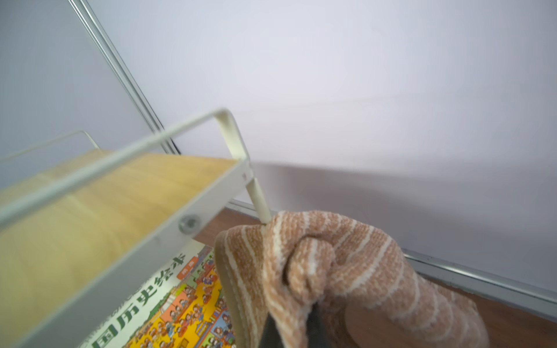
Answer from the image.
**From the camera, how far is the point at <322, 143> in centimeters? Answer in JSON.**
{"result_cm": 35}

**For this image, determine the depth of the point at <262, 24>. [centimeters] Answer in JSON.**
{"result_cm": 29}

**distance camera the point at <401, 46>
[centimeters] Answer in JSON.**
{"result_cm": 22}

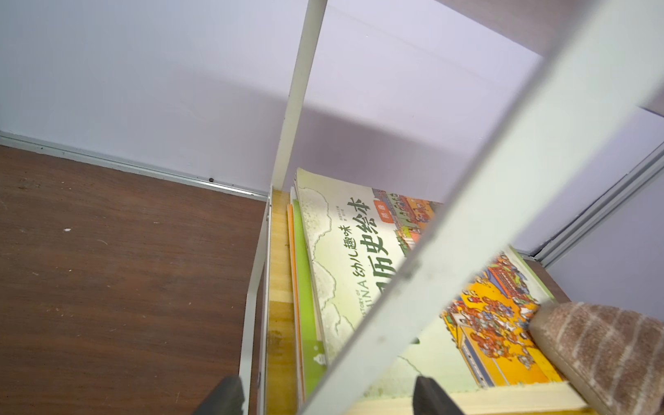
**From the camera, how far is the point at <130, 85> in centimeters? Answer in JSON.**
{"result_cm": 40}

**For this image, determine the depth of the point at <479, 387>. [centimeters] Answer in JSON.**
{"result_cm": 16}

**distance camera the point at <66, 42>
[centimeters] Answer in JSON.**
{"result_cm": 36}

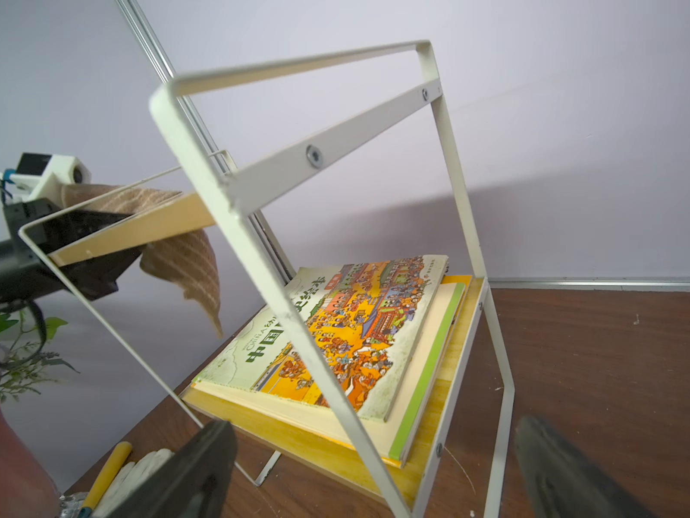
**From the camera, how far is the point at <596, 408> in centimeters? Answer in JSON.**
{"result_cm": 31}

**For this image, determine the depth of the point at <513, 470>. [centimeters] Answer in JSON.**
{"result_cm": 29}

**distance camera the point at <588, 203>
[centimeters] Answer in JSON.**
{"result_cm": 41}

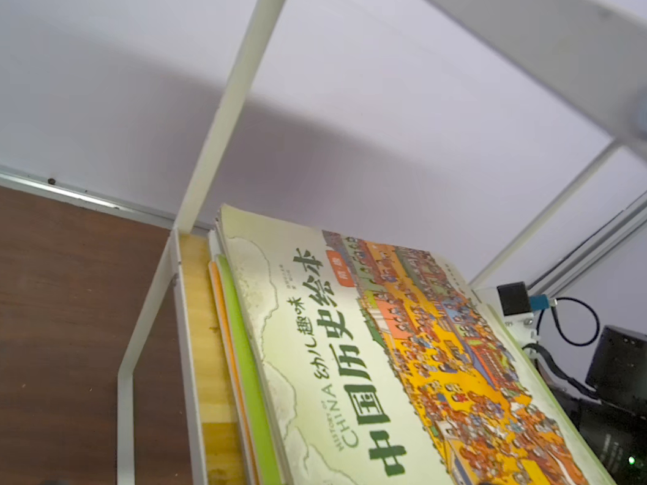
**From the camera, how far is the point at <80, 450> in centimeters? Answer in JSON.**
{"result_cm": 27}

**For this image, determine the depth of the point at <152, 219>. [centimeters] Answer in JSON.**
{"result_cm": 48}

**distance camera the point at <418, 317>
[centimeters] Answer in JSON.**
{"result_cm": 30}

